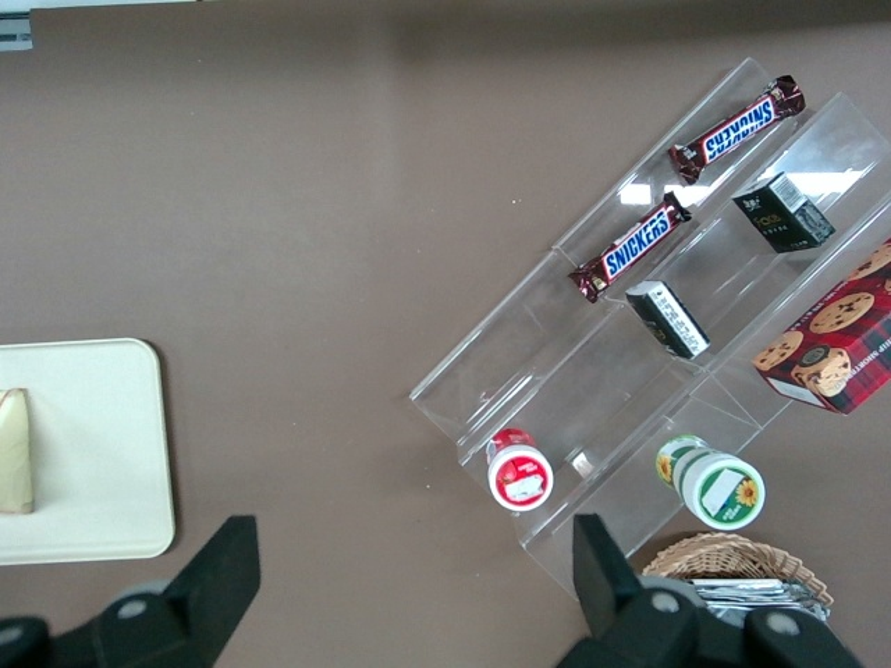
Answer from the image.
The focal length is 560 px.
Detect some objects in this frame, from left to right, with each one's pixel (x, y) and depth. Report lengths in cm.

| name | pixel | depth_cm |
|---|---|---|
| white red round container | [519, 476] | 41.7 |
| chocolate bar | [596, 274] | 53.7 |
| chocolate bar | [660, 311] | 45.6 |
| white green round container | [724, 491] | 38.2 |
| small black box | [777, 209] | 47.3 |

